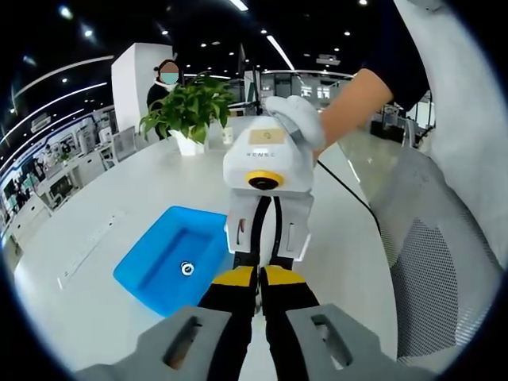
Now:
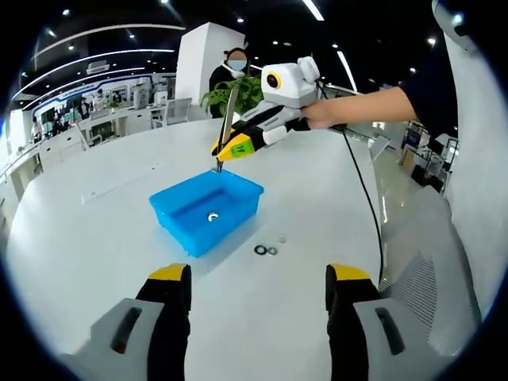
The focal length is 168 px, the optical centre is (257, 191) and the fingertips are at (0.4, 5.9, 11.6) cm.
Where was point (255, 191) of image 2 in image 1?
[220, 222]
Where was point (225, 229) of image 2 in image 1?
[205, 283]
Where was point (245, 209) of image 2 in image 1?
[217, 248]
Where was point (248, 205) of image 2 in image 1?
[218, 242]
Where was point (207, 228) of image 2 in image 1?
[185, 286]
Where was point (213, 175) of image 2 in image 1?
[169, 216]
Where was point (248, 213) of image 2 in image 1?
[222, 252]
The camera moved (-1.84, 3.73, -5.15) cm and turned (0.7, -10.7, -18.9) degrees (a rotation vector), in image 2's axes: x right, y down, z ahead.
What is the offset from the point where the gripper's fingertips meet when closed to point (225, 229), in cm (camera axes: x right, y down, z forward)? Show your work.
In image 1: (205, 283)
Lens distortion: too large to triangulate
Estimated depth ≈ 24.9 cm
Right of the camera ≈ -4.8 cm
Down from the camera ≈ 5.8 cm
Offset = (right, down, depth) - fingertips = (-4.8, 5.8, 24.9) - (0.4, 5.9, 11.6) = (-5.2, -0.1, 13.3) cm
Between the fingers? no
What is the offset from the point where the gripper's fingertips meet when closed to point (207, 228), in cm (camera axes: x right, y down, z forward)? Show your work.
In image 1: (185, 286)
Lens distortion: too large to triangulate
Estimated depth ≈ 20.6 cm
Right of the camera ≈ -6.4 cm
Down from the camera ≈ 4.7 cm
Offset = (right, down, depth) - fingertips = (-6.4, 4.7, 20.6) - (0.4, 5.9, 11.6) = (-6.8, -1.2, 9.0) cm
Between the fingers? no
